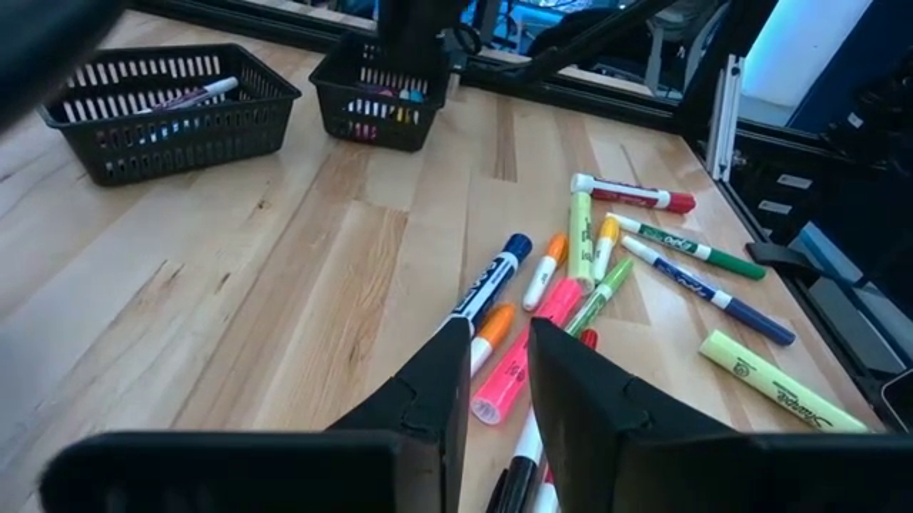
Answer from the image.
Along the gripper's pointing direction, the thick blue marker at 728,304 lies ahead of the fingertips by 21 cm.
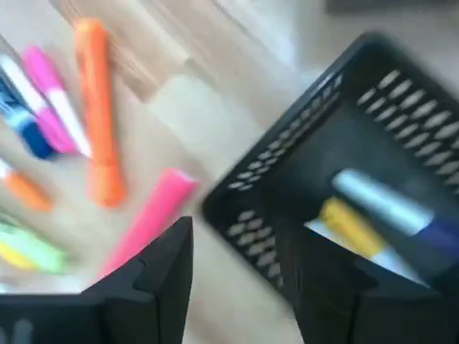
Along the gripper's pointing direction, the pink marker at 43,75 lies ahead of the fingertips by 13 cm.
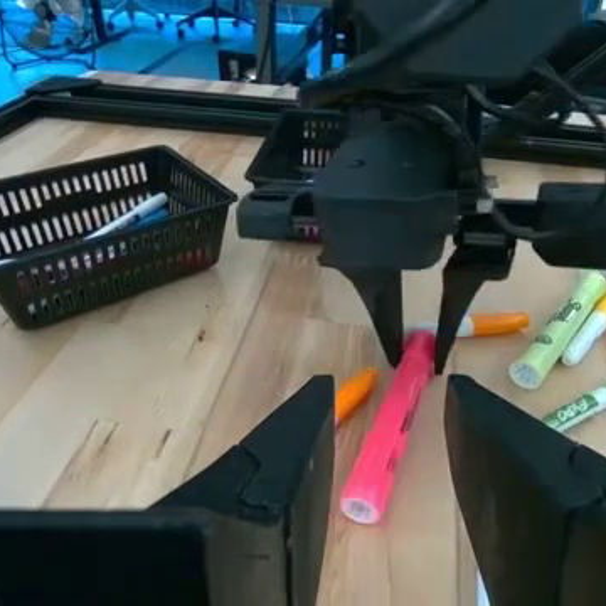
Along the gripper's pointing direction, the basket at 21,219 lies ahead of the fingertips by 26 cm.
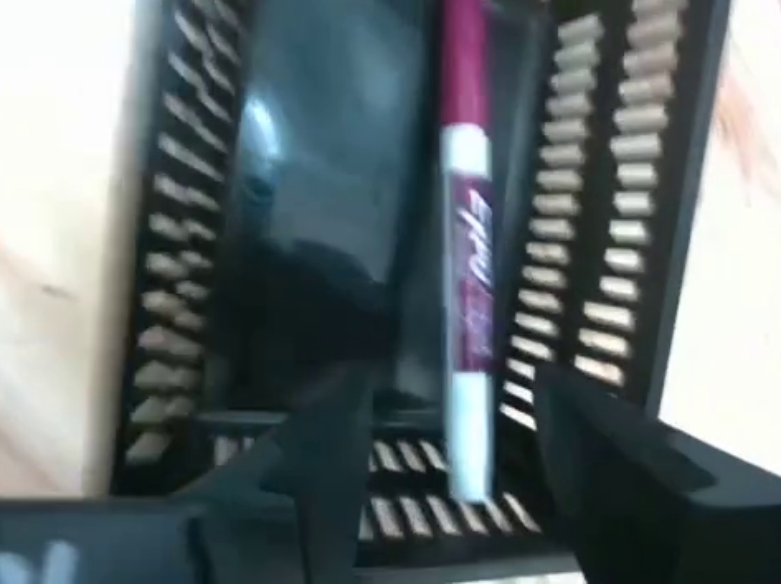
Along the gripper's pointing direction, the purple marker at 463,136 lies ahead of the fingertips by 4 cm.
